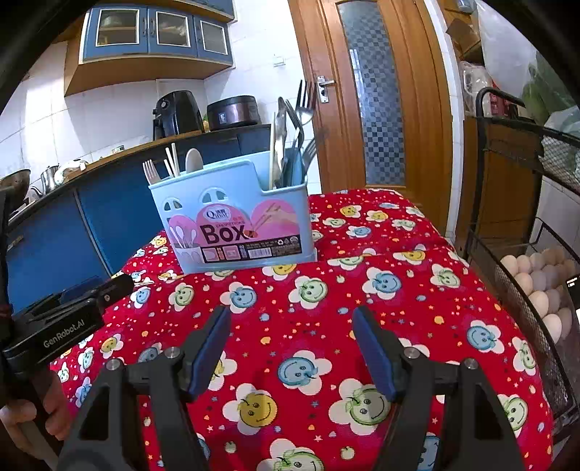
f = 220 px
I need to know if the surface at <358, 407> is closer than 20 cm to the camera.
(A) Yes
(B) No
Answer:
A
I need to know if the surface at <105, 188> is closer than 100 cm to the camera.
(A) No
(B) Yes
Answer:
B
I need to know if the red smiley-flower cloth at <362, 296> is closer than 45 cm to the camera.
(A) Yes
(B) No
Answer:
A
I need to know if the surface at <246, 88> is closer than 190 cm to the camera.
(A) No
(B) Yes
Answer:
B
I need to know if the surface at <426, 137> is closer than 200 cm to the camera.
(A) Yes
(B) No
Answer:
A
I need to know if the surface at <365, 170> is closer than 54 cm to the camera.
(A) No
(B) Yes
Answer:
A
